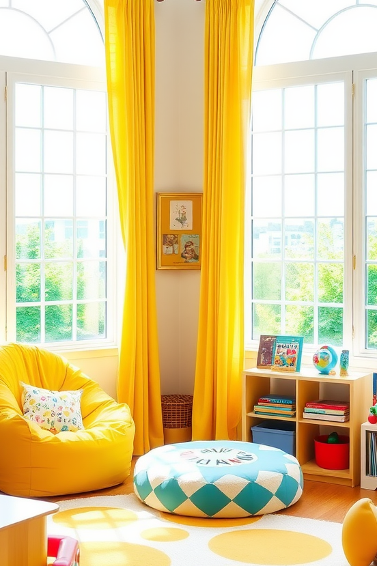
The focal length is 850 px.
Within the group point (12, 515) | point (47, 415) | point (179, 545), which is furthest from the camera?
point (47, 415)

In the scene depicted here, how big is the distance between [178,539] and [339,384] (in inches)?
63.0

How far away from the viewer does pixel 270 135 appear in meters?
5.35

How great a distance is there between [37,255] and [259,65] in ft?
6.03

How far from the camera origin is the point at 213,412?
5.29 meters

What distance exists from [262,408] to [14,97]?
2.35 m

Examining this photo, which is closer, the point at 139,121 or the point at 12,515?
the point at 12,515

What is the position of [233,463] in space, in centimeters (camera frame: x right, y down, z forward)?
(22, 90, 428)

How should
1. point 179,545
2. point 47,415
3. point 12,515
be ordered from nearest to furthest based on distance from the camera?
point 12,515, point 179,545, point 47,415

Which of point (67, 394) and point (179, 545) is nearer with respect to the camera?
point (179, 545)

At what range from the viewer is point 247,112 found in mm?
5164

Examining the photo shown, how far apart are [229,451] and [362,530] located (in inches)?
49.3

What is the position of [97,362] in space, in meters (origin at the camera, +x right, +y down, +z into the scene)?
(-0.57, 0.50, 5.36)

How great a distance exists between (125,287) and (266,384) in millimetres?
1051

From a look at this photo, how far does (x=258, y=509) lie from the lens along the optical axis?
406 centimetres

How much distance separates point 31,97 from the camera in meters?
5.10

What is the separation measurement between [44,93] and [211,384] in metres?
2.06

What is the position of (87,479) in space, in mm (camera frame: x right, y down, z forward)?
(-514, 1002, 4377)

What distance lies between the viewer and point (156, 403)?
5.30 m

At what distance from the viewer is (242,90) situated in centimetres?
514

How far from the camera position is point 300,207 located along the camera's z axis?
5247 mm

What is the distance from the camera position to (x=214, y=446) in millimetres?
4627
